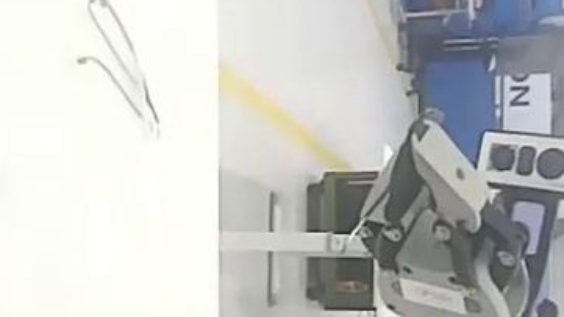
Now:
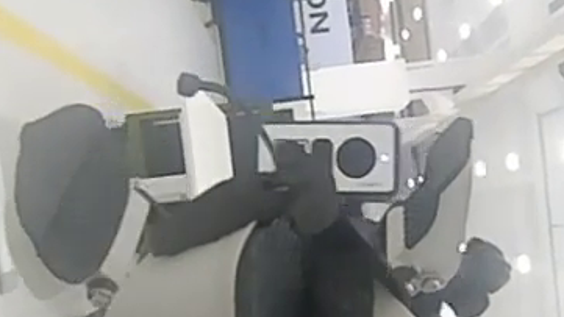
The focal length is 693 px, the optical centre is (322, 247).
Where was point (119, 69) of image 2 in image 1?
[323, 130]
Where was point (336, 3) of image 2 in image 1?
[539, 79]
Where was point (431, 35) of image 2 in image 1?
out of view
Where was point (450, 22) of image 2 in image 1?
out of view
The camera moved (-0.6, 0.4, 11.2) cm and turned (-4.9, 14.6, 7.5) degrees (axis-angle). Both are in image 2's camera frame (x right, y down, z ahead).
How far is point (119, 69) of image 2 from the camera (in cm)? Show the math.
In image 1: (323, 130)
Lens distortion: small
With the camera's turn undone = (323, 130) rotated by (4.9, -14.6, -7.5) degrees = (121, 75)
Disparity in y = 75 - 69 = 6 px, too small to triangulate
Estimated depth ~ 347.0 cm
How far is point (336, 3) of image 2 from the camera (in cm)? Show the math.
In image 1: (539, 79)
Lens distortion: small
With the camera's turn undone = (539, 79) rotated by (4.9, -14.6, -7.5) degrees = (332, 8)
Disparity in y = 8 - 3 = 5 px, too small to triangulate
Estimated depth ~ 650.9 cm
